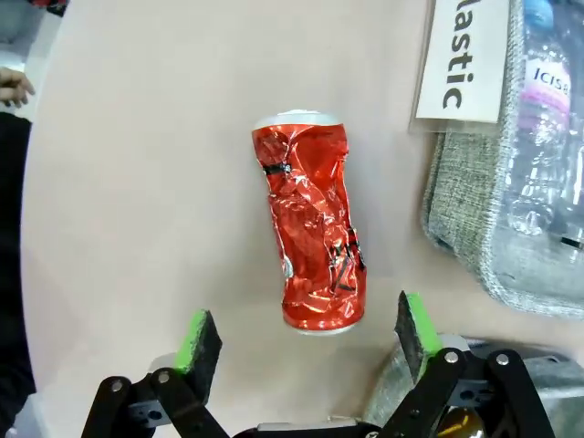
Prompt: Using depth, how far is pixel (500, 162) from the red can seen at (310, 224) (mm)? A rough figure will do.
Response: 102 millimetres.

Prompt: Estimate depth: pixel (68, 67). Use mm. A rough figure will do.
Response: 202 millimetres.

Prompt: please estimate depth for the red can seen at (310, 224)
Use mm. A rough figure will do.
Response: 178 millimetres.

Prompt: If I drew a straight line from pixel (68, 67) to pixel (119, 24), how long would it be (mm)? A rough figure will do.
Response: 55 millimetres.

